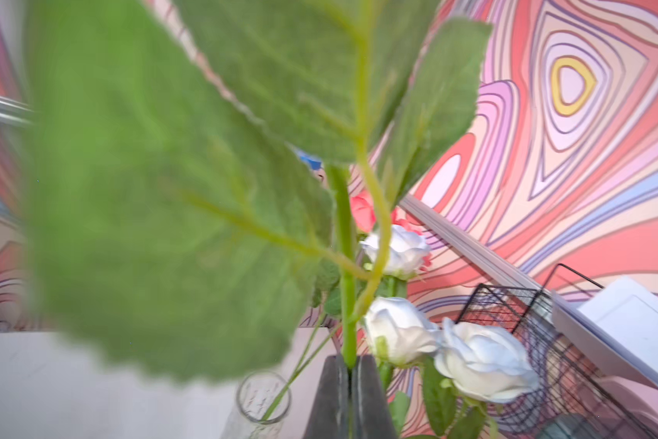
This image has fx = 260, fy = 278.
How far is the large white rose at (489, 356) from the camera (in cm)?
21.4
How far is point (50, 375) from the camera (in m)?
0.44
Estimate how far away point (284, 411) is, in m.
0.36
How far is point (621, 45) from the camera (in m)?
0.38
